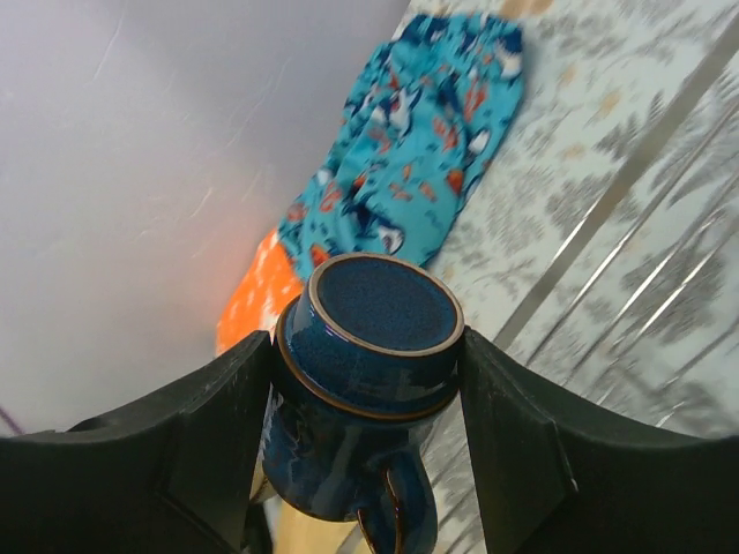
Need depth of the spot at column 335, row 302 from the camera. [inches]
5.2
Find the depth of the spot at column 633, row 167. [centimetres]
32.0
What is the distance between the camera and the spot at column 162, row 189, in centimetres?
69.2
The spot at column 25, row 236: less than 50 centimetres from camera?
No
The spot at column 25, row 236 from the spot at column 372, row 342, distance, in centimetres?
74.1
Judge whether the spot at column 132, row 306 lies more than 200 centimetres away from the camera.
No
